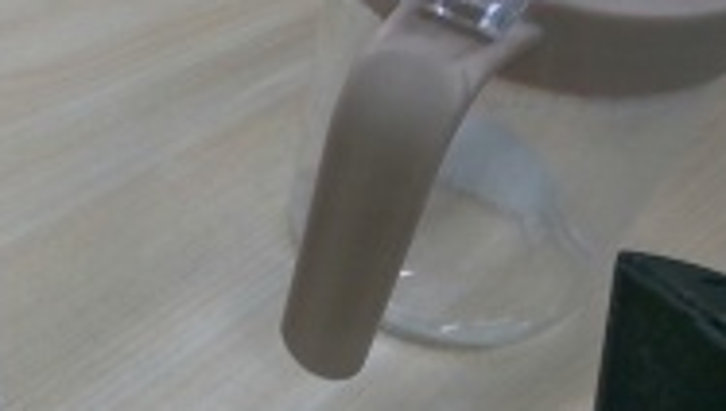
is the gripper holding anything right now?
no, nothing that i can see
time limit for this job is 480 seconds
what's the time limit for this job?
480 seconds
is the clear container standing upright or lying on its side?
standing upright
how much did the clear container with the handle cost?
can't tell from a photo
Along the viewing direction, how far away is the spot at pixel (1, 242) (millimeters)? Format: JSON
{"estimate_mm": 198}
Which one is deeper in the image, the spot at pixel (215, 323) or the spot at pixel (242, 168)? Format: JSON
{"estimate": "spot at pixel (242, 168)"}
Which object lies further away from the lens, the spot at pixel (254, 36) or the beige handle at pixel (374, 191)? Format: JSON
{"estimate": "spot at pixel (254, 36)"}
